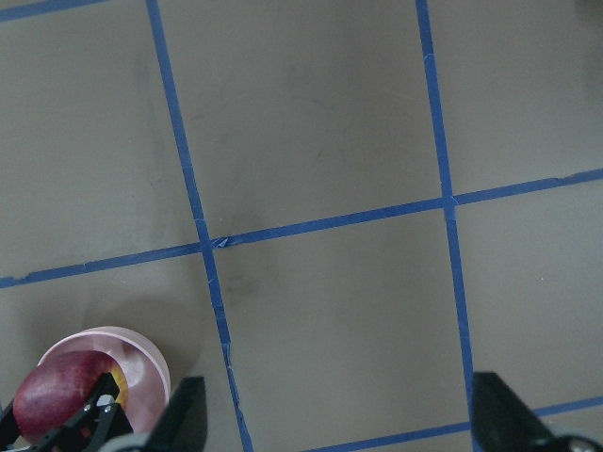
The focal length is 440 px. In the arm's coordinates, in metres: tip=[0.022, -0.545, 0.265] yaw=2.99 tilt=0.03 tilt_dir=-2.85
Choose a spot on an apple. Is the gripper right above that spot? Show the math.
Apple: pixel (57, 388)
Spot straight below the gripper: (311, 262)
Error right in the picture ≈ -0.197 m
Error up in the picture ≈ -0.075 m
Picture right, in the arm's axes = (cos(yaw), sin(yaw)) = (cos(2.99), sin(2.99)) = (-0.989, 0.151)
Picture up, in the arm's axes = (-sin(yaw), cos(yaw)) = (-0.151, -0.989)
Move = error right × picture right + error up × picture up = -0.197 × (-0.989, 0.151) + (-0.075) × (-0.151, -0.989) = (0.206, 0.044) m
New position = tip + move = (0.022, -0.545) + (0.206, 0.044) = (0.228, -0.501) m
Distance to move = √(0.206² + 0.044²) = 0.211 m
Lined up (within 0.02 m)? 0.211 ≥ 0.02, so no
